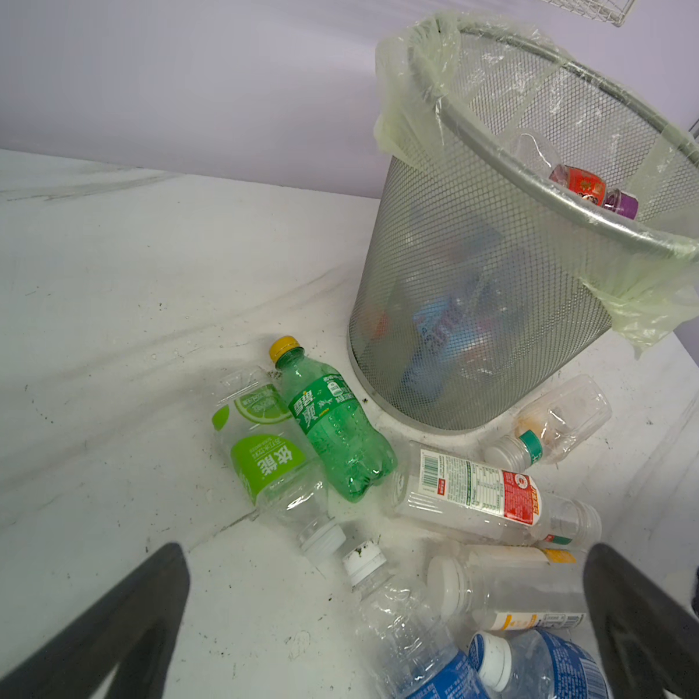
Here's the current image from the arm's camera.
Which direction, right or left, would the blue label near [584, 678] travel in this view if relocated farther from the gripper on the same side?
Right
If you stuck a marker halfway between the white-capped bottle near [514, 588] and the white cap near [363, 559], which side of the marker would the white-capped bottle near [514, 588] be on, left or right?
Right
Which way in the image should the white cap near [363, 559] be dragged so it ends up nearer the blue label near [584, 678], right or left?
Right
